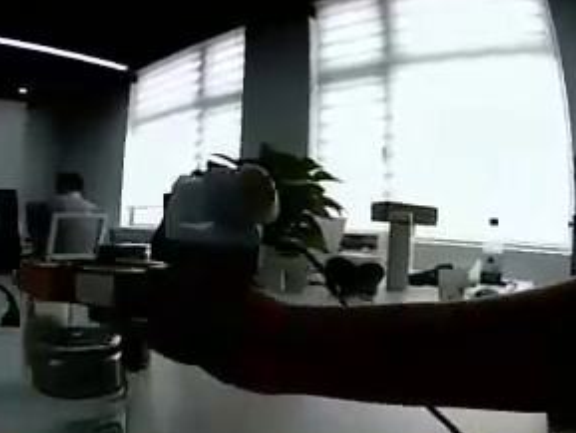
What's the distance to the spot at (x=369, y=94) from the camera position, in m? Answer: 2.661 m.
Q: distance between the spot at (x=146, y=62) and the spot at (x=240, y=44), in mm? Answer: 1272 mm.
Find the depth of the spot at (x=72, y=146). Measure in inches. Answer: 191.6 in.
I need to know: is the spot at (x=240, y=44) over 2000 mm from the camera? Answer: Yes.
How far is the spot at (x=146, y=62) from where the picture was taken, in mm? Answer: 4055 mm.
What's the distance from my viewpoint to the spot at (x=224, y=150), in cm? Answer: 338.8 cm.
